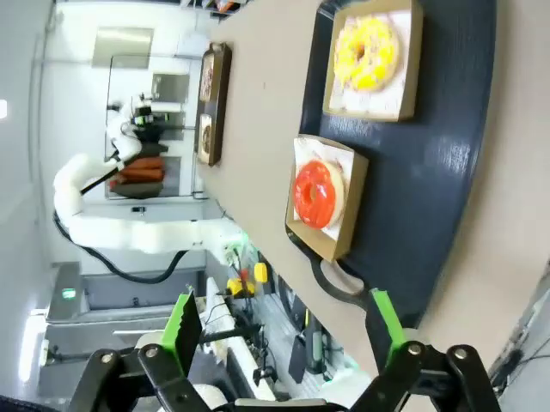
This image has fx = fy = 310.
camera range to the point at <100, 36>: 3.25 m
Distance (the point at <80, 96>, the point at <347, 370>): 4.38 m
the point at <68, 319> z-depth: 3.33 m
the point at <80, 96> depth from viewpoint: 3.40 m
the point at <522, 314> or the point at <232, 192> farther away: The point at <232, 192>
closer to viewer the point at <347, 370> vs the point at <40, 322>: The point at <347, 370>
